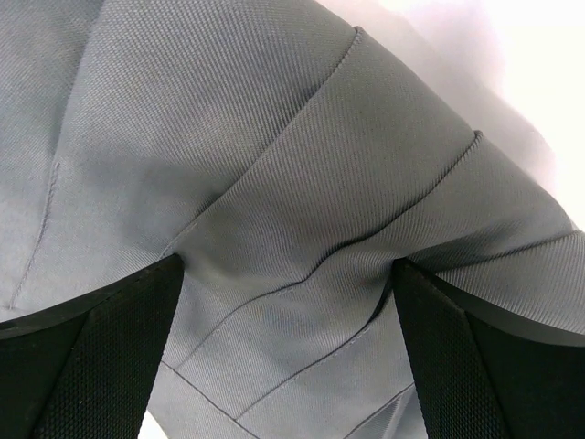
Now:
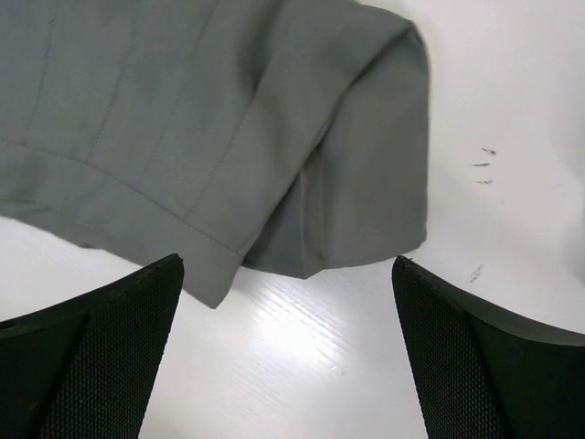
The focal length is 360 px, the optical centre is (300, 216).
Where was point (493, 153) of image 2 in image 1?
out of view
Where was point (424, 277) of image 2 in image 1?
on the gripper
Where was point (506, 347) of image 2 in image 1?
on the gripper
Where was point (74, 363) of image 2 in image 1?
on the gripper
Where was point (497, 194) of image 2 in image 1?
out of view
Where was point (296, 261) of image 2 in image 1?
hidden
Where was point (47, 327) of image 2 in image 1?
on the gripper
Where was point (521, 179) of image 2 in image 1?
out of view
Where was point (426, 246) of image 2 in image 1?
out of view
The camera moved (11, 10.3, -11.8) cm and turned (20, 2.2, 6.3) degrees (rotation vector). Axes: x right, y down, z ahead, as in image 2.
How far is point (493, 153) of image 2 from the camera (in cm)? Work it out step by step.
Match in image 1: out of view, so can't triangulate
Estimated depth ≈ 26.3 cm
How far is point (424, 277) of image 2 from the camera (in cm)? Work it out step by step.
Match in image 1: it moves with the camera, so can't triangulate
Estimated depth ≈ 11.6 cm
